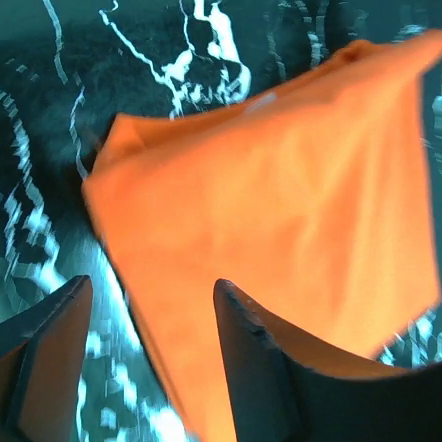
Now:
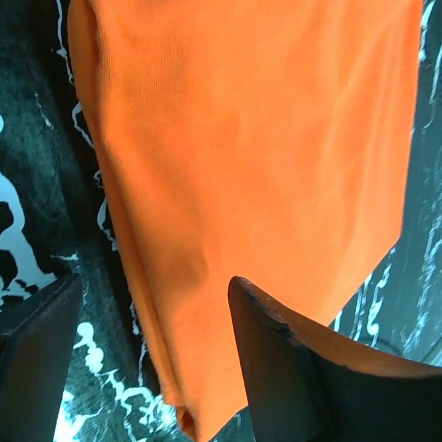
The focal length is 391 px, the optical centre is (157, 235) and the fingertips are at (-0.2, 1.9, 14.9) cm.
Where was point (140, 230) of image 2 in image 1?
[143, 312]
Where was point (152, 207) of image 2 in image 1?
[150, 297]
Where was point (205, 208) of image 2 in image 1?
[191, 297]
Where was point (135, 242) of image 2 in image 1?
[142, 320]
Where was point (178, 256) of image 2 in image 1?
[175, 325]
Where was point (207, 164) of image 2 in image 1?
[189, 267]
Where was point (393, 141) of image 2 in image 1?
[402, 216]
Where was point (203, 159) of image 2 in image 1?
[185, 264]
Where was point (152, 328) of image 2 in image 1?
[162, 372]
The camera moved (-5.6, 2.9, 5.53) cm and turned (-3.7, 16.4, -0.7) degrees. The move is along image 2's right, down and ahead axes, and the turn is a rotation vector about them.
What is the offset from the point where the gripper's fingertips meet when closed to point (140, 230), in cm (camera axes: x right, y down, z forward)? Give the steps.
Same point in image 1: (143, 312)
Lens distortion: small
Corrected for the turn = (143, 312) rotated by (3.7, -16.4, 0.7) degrees = (26, 288)
Shift in x = 26 − 140 = -114 px
Pixels from centre = 26 − 157 = -131 px
Depth = (focal length × move right − pixels from centre × move ahead) / shift = (391 × (-5.6) − (-131) × 5.53) / (-114) = (-2189.6 − (-724.43)) / (-114) = -1465.17 / (-114) = 12.9 cm
Right of the camera = (x − centre x) × depth / focal length = (140 − 157) × 12.9 / 391 = -0.6 cm
Down from the camera = (y − centre y) × depth / focal length = (230 − 235) × 12.9 / 391 = -0.2 cm
Offset = (right, down, depth) − fingertips = (-0.6, -0.2, 12.9) − (-0.2, 1.9, 14.9) = (-0.4, -2.1, -2.0) cm
Between the fingers? no
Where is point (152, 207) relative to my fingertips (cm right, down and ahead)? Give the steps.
Same point in image 1: (150, 297)
Lens distortion: small
Corrected for the turn = (150, 297) rotated by (3.7, -16.4, 0.7) degrees = (34, 273)
Shift in x = 34 − 152 = -118 px
Pixels from centre = 34 − 157 = -123 px
Depth = (focal length × move right − pixels from centre × move ahead) / shift = (391 × (-5.6) − (-123) × 5.53) / (-118) = (-2189.6 − (-680.19)) / (-118) = -1509.41 / (-118) = 12.8 cm
Right of the camera = (x − centre x) × depth / focal length = (152 − 157) × 12.8 / 391 = -0.2 cm
Down from the camera = (y − centre y) × depth / focal length = (207 − 235) × 12.8 / 391 = -0.9 cm
Offset = (right, down, depth) − fingertips = (-0.2, -0.9, 12.8) − (-0.2, 1.9, 14.9) = (0.0, -2.8, -2.1) cm
Between the fingers? no
